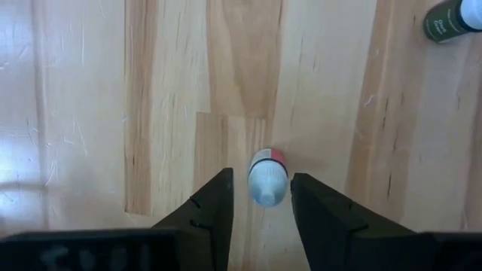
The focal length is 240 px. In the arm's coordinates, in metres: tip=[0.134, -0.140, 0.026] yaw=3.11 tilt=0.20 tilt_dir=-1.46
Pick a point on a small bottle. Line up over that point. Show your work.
Small bottle: at (268, 174)
Going straight down, the gripper lands at: (265, 180)
Gap right in the image ≈ 0.002 m
Gap up in the image ≈ 0.003 m
Image right, in the arm's axes = (cos(yaw), sin(yaw)) = (cos(3.11), sin(3.11)) = (-1.000, 0.032)
Image up, in the arm's axes = (-sin(yaw), cos(yaw)) = (-0.032, -1.000)
Move = gap right * image right + gap up * image up = 0.002 * (-1.000, 0.032) + 0.003 * (-0.032, -1.000) = (-0.002, -0.003) m
Target = tip + move = (0.134, -0.140) + (-0.002, -0.003) = (0.132, -0.143) m
Distance to move = sqrt((-0.002)^2 + (-0.003)^2) = 0.004 m
Already lined up (within 0.02 m)? 0.004 < 0.02, so yes
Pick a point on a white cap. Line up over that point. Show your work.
White cap: at (469, 13)
Going straight down, the gripper lands at: (265, 180)
Gap right in the image ≈ 0.080 m
Gap up in the image ≈ 0.069 m
Image right, in the arm's axes = (cos(yaw), sin(yaw)) = (cos(3.11), sin(3.11)) = (-1.000, 0.032)
Image up, in the arm's axes = (-sin(yaw), cos(yaw)) = (-0.032, -1.000)
Move = gap right * image right + gap up * image up = 0.080 * (-1.000, 0.032) + 0.069 * (-0.032, -1.000) = (-0.082, -0.066) m
Target = tip + move = (0.134, -0.140) + (-0.082, -0.066) = (0.052, -0.206) m
Distance to move = sqrt((-0.082)^2 + (-0.066)^2) = 0.105 m
Already lined up (within 0.02 m)? 0.105 >= 0.02, so no
